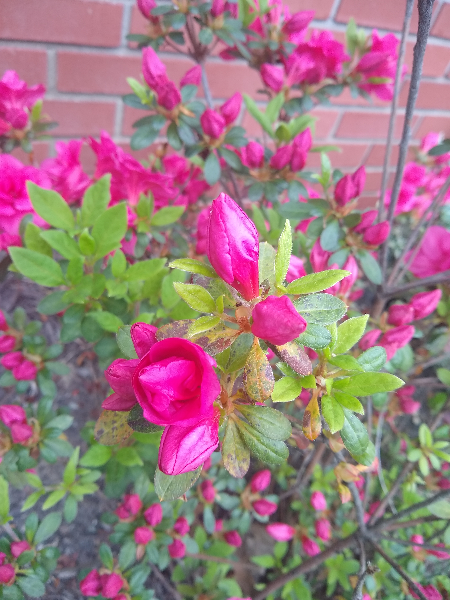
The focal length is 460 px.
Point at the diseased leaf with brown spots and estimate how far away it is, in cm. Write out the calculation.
Location: (258, 374)
Edge pixels: (255, 338), (260, 401)
Apparent span = sqrt((260 - 255)^2 + (401 - 338)^2) = 63 px
Real span ≈ 2.3 cm
Distance from the camera = focal length * real span / apparent span = 460 * 2.3 / 63 = 16.8 cm
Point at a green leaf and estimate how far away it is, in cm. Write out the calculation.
Location: (368, 383)
Edge pixels: (333, 386), (404, 381)
Apparent span = sqrt((404 - 333)^2 + (386 - 381)^2) = 71 px
Real span ≈ 2.8 cm
Distance from the camera = focal length * real span / apparent span = 460 * 2.8 / 71 = 18.1 cm
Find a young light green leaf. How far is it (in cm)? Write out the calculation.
Location: (350, 333)
Edge pixels: (334, 353), (365, 314)
Apparent span = sqrt((365 - 334)^2 + (353 - 314)^2) = 50 px
Real span ≈ 2.0 cm
Distance from the camera = focal length * real span / apparent span = 460 * 2.0 / 50 = 18.4 cm
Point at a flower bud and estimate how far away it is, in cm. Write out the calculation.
Location: (234, 246)
Edge pixels: (221, 194), (247, 299)
Apparent span = sqrt((247 - 221)^2 + (299 - 194)^2) = 108 px
Real span ≈ 3.8 cm
Distance from the camera = focal length * real span / apparent span = 460 * 3.8 / 108 = 16.2 cm
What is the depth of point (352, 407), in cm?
18.0
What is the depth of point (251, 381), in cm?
16.5
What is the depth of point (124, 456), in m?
0.282
